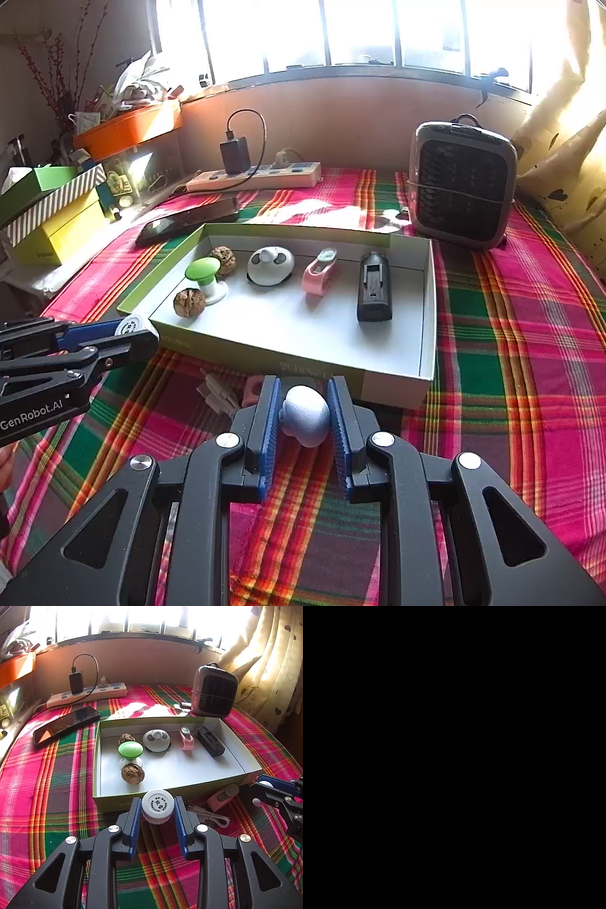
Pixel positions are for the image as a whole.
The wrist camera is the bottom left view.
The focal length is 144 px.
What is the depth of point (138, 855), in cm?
12.7
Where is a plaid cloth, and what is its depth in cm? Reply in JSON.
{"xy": [40, 792], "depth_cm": 15.6}
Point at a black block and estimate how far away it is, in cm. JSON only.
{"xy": [210, 741], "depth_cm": 24.1}
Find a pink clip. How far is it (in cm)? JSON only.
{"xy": [186, 739], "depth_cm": 23.1}
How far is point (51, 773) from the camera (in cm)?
18.2
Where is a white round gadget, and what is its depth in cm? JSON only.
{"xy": [156, 740], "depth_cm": 22.7}
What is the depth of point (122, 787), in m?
0.181
